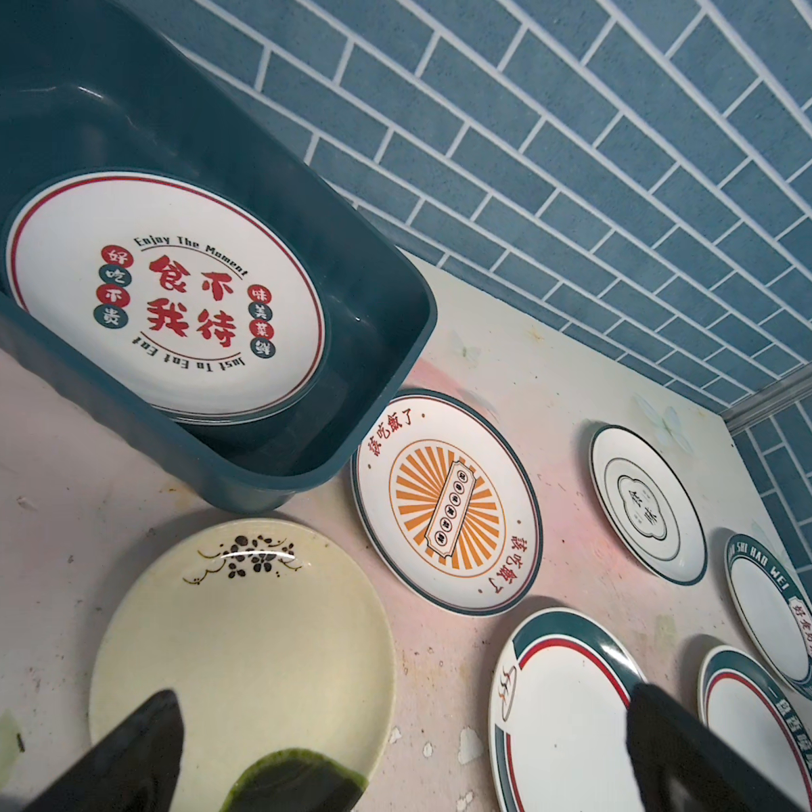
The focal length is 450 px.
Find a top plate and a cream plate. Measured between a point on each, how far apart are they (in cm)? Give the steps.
Top plate: pixel (147, 268), depth ≈ 31.1 cm
Cream plate: pixel (251, 621), depth ≈ 25.5 cm
Offset across the image ≈ 22.4 cm
Depth offset = 31.1 − 25.5 = 5.6 cm
Straight-line distance = √(offset across the image² + depth offset²) = √(22.4² + 5.6²) = 23.1 cm
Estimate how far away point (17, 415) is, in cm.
24.5
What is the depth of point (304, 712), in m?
0.248
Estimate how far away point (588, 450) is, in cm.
49.5
